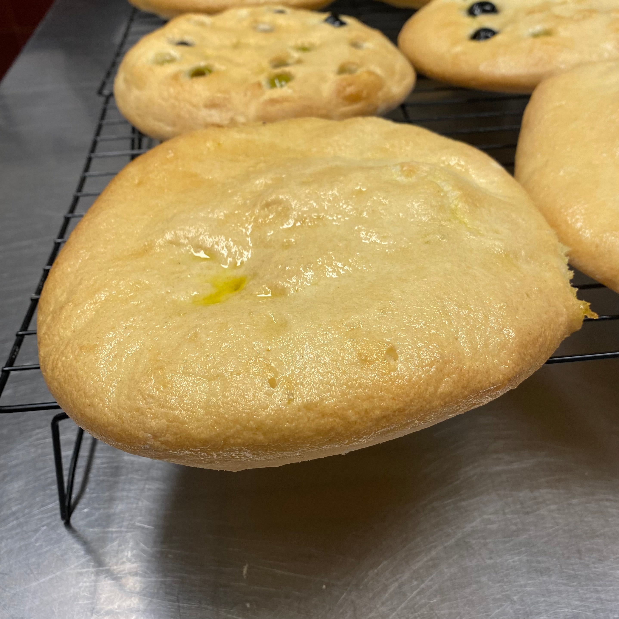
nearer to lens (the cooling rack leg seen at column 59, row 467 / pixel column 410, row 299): Pixel column 410, row 299
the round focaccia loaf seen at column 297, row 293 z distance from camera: 11 in
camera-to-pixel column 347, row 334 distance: 10 in
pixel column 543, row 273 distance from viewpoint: 11 in
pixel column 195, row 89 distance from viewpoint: 15 in
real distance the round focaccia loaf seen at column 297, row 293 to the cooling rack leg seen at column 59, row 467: 5 in
